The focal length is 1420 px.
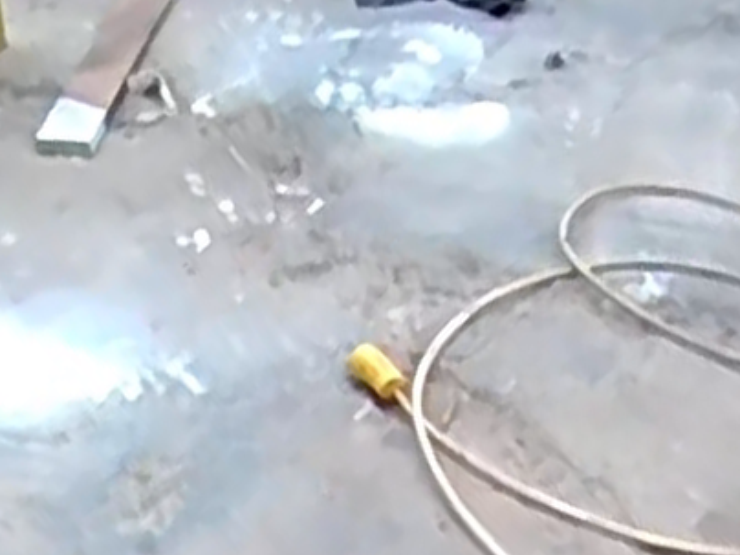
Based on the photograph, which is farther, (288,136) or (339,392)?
(288,136)

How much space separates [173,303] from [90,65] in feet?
1.256

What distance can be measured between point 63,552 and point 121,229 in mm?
361

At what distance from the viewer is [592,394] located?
1.016 meters

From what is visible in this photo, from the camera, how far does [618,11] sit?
1526 millimetres

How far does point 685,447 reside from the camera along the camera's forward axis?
37.78 inches

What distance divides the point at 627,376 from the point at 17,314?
1.493 feet

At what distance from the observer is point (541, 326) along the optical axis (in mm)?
1084

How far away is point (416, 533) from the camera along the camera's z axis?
2.929ft

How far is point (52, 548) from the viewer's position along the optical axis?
87.5cm

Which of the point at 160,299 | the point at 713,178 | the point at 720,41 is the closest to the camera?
the point at 160,299

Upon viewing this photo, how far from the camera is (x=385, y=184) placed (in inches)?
49.01

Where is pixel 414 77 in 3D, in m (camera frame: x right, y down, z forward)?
(0.044, -0.196, 1.395)

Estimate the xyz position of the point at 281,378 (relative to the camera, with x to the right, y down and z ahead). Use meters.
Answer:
(-0.063, 0.072, 1.007)

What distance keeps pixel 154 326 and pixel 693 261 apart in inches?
16.89

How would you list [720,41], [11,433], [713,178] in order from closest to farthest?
[11,433], [713,178], [720,41]

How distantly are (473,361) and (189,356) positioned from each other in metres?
0.208

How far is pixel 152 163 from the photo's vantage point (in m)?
1.249

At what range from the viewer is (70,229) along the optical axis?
45.74 inches

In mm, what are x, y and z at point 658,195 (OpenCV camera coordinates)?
(245, -70, 1218)

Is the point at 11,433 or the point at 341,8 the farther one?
the point at 341,8

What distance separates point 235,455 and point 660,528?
0.915 feet

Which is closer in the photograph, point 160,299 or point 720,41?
point 160,299
